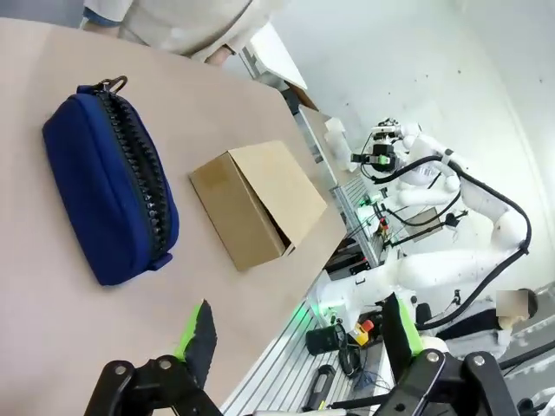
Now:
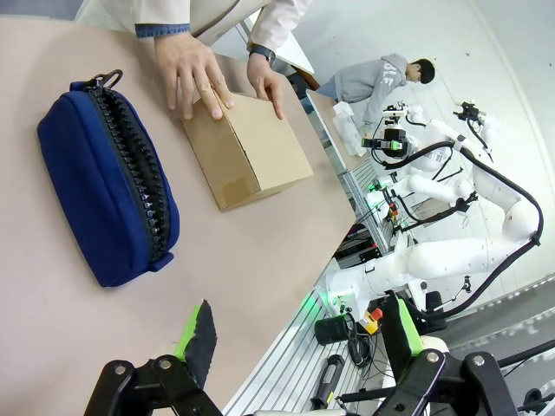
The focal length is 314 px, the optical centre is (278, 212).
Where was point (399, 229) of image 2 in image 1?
[389, 244]
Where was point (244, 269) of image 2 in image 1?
[238, 275]
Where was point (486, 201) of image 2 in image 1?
[474, 214]
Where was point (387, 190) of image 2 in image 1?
[377, 204]
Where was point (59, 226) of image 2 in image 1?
[60, 226]
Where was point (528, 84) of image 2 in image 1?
[519, 99]
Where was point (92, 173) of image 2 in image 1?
[97, 173]
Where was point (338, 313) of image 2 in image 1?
[329, 324]
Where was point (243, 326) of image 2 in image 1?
[236, 331]
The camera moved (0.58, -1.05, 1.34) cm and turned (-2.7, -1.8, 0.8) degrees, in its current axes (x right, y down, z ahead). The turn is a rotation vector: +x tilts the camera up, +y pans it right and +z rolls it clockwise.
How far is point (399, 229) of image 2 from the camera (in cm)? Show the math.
In image 1: (389, 244)
Lens distortion: too large to triangulate
Depth ≈ 242.7 cm
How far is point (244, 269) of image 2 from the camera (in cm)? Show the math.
In image 1: (238, 275)
Lens distortion: small
Without the rotation = (238, 275) rotated by (2.7, 1.8, -0.8) degrees = (249, 260)
Shift in y = 260 - 269 = -9 px, too small to triangulate
Depth ≈ 50.0 cm
